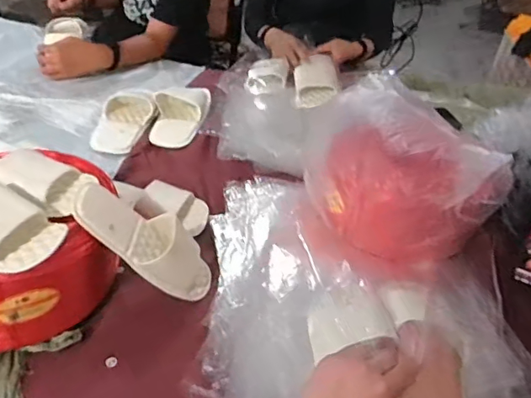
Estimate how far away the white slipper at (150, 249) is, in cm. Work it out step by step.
Edges: (84, 185), (209, 290)
Actual size across the line of sight ≈ 22.1 cm
Apparent size = √((209 - 84)² + (290 - 185)²) = 163 px
Focal length ≈ 500 px
Depth = focal length · actual size / apparent size = 500 · 22.1 / 163 = 67.8 cm
